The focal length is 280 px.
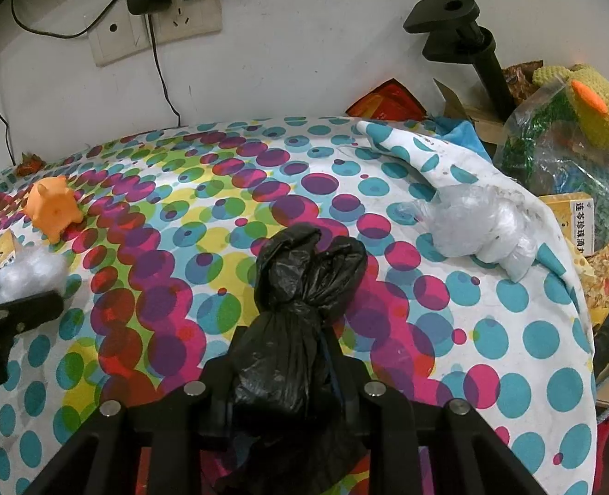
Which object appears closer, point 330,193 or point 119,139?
point 330,193

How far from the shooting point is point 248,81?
279 mm

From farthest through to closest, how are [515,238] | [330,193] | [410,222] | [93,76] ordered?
[93,76] → [330,193] → [410,222] → [515,238]

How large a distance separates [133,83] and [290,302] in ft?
1.11

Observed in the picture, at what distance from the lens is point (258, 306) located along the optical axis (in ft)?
0.39

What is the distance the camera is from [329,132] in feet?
0.91

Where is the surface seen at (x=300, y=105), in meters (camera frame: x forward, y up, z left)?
(0.302, 0.166, 0.002)

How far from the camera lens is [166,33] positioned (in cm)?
21.8

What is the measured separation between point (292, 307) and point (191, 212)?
13.0cm

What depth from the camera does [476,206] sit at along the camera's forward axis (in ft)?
0.45

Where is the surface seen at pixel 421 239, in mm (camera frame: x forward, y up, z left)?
(172, 6, -76)

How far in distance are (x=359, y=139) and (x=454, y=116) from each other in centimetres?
13.0

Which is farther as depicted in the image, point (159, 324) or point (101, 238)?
point (101, 238)

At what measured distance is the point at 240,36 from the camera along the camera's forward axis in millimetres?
237

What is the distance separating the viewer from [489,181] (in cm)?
16.2

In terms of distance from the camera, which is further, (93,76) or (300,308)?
(93,76)

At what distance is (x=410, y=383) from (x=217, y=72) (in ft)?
1.10

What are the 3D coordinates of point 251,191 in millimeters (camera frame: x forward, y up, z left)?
(210, 43, 40)

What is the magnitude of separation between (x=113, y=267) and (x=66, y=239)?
0.273 ft

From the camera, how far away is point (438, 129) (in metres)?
0.26

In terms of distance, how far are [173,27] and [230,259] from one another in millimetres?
269

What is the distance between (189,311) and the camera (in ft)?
0.46

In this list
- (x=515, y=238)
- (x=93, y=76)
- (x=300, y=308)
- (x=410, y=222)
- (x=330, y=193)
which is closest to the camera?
(x=300, y=308)
